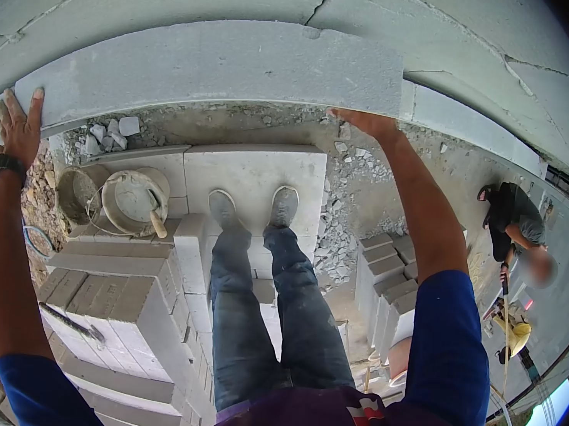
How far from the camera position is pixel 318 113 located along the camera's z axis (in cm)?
105.8

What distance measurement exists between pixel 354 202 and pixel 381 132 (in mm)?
915

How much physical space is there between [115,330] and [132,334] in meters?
0.062

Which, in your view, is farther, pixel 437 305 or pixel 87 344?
pixel 87 344

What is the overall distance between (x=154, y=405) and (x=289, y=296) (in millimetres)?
724

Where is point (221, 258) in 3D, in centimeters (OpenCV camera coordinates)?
(-21.2, 15.7, 77.6)

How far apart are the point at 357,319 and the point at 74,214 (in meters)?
2.107

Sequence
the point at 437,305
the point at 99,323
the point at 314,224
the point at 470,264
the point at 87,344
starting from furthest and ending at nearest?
1. the point at 470,264
2. the point at 314,224
3. the point at 87,344
4. the point at 99,323
5. the point at 437,305

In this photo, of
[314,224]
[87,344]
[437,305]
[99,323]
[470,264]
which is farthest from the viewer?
[470,264]

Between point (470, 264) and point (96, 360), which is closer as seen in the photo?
point (96, 360)

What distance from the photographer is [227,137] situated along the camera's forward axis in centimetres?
107.5

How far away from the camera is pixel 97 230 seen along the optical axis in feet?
2.567

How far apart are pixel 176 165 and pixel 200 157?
0.111 m

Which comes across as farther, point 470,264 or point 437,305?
point 470,264

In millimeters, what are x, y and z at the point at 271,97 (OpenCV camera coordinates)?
(-12, -131, 247)

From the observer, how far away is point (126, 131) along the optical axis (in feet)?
3.092

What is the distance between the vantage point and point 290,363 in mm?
493

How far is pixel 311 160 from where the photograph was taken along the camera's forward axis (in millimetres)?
962

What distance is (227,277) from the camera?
71.0 centimetres

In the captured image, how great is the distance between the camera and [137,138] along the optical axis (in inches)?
38.53

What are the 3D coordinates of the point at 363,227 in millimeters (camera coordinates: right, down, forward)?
(474, 81, 1360)

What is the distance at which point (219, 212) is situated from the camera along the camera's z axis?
95.3 centimetres

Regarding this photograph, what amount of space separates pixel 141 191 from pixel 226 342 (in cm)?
65.9
